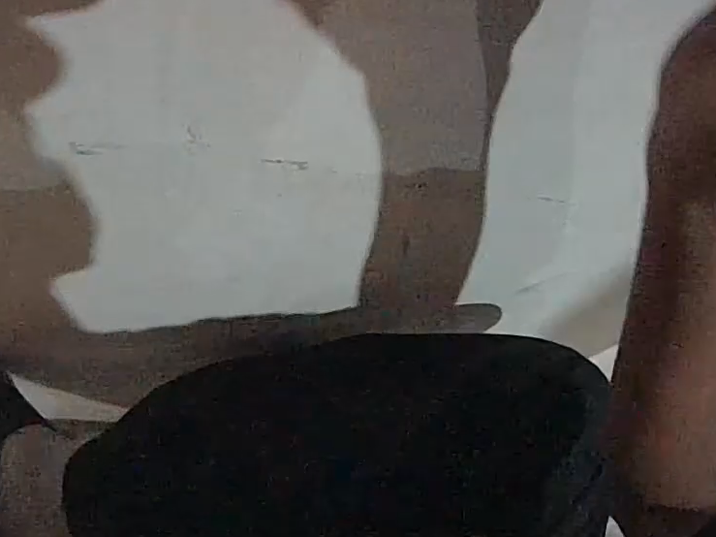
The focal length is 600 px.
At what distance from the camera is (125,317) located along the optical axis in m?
0.424

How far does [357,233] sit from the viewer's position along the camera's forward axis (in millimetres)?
360

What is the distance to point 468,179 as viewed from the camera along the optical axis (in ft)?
1.055

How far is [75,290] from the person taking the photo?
390mm

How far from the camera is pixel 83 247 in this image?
340mm

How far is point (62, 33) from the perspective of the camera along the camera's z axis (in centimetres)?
19.5

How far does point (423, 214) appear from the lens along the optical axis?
1.155ft

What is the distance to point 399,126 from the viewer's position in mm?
273
